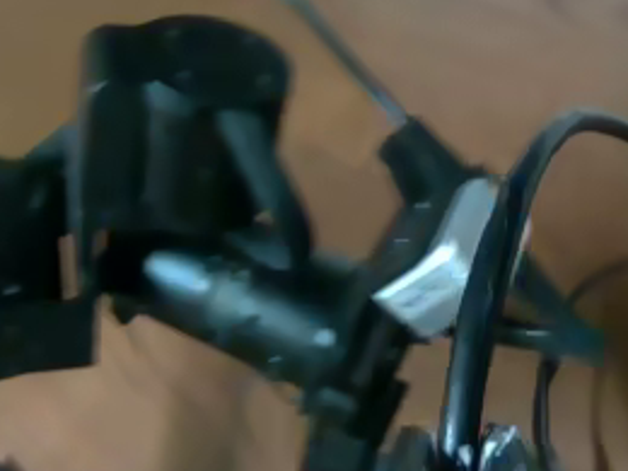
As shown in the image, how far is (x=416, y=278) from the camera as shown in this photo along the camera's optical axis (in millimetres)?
251

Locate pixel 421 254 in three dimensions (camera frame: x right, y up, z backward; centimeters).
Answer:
(3.5, -0.6, -24.6)

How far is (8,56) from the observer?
97.6cm

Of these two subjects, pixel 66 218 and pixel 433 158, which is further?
pixel 66 218

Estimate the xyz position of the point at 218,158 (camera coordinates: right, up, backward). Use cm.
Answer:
(-3.1, 2.6, -27.4)

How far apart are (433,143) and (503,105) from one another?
0.441 m

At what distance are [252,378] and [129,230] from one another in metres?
0.387

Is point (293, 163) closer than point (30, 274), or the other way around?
point (30, 274)

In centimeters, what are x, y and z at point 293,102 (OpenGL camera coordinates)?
(-1.8, 13.9, -83.1)

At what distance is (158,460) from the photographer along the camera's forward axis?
0.656 m

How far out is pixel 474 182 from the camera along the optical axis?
10.07 inches

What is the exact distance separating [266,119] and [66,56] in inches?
31.92

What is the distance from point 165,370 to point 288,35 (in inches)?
16.12

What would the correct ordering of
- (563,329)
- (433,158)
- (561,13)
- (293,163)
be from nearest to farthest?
(433,158)
(563,329)
(561,13)
(293,163)

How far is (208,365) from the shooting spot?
685 millimetres

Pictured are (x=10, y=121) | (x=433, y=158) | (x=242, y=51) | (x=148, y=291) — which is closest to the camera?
(x=433, y=158)

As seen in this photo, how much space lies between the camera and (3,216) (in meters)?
0.300

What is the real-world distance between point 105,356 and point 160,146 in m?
0.520

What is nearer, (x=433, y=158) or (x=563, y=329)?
(x=433, y=158)

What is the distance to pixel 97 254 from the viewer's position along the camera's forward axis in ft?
0.951

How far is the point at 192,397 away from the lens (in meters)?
0.676

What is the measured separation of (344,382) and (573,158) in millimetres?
400

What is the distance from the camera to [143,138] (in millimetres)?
271
